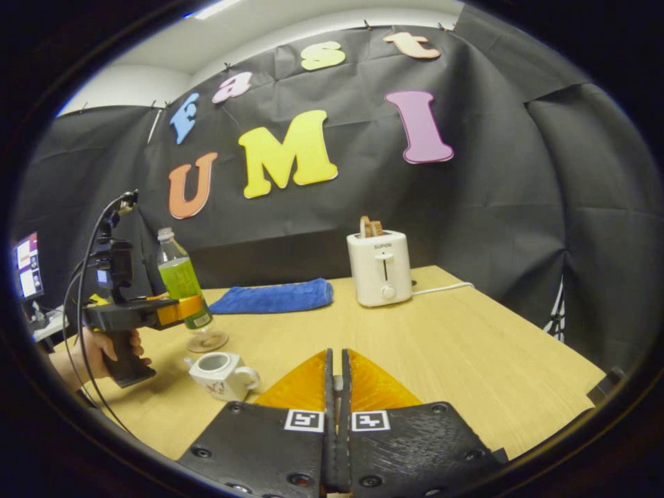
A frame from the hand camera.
How far from the camera would you say the point at <365, 190> is in centimetres? Roughly is fine. Reply in plain English. In camera coordinates, the point at <365, 190> has a depth of 64 cm.
Work out how much farther the point at <232, 196> lies from the camera than the point at <435, 246> does. Report lengths in centimetres. Roughly is fine. Reply in plain English. Behind the point at <435, 246>, at a greater camera distance, sits the point at <232, 196>, by 12 cm.
depth from camera for the point at <456, 220>
Report lengths in centimetres. Roughly is fine. Reply in plain English. The point at <456, 220> sits 58 cm from the camera.
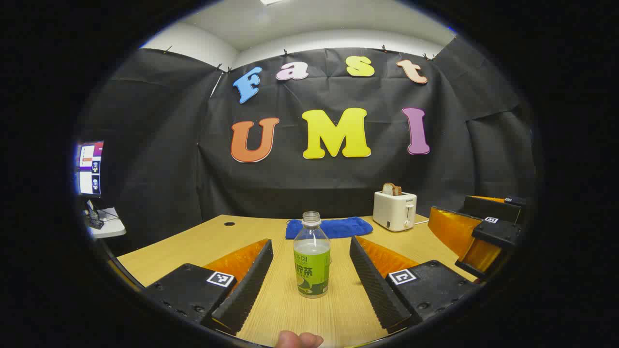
How far from the camera would you say the point at <421, 187> is in centimetres? Roughly is fine. Reply in plain English. In camera coordinates, the point at <421, 187> has a depth of 68 cm.
Work out how much farther the point at <217, 172> lies from the camera than the point at <213, 244> does. Report lengths in centimetres. Roughly is fine. Reply in plain English. Behind the point at <213, 244>, at a greater camera distance, sits the point at <217, 172>, by 40 cm.
depth from camera for the point at <335, 204>
Report lengths in centimetres. Roughly is fine. Reply in plain English. The point at <335, 204> sits 73 cm from the camera.
